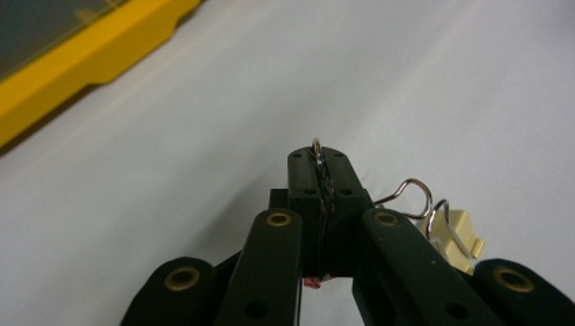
I'd like the distance from the camera to the yellow clip at (459,230). [centimetres]
=> 12.5 centimeters
Okay, the spot at (323,239) versus the spot at (242,129): which one's closer to the camera?
=> the spot at (323,239)
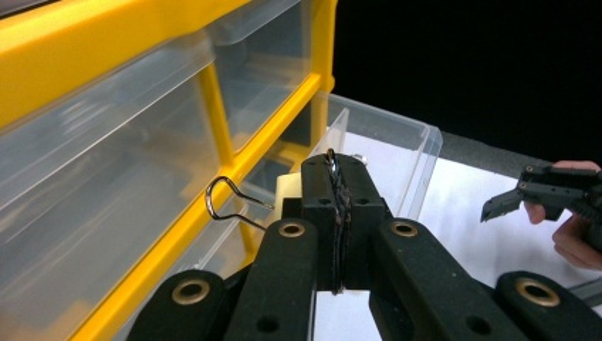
I'd like the distance from the camera to the spot at (291,93). [centimetres]
=> 23.3 centimeters
Okay, the spot at (555,111) versus the spot at (252,296): which one's closer to the camera?
=> the spot at (252,296)
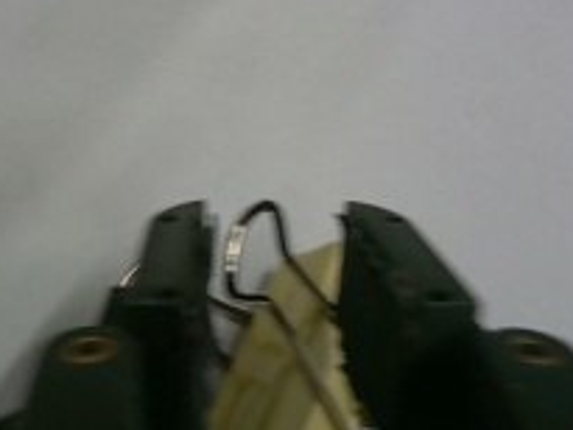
I'd like the distance from the camera to the gold binder clip at (294,383). [centimetres]
=> 11.4 centimeters
Okay, the spot at (93,99) versus the spot at (121,280): which one's closer to the camera?
=> the spot at (121,280)
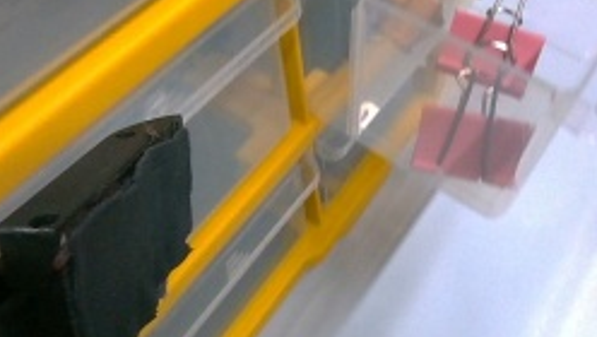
I'd like the distance from the camera to the spot at (8,39). [centimetres]
=> 11.0 centimeters
Okay, the spot at (92,167) versus the spot at (56,140): which one's closer to the camera?
=> the spot at (92,167)
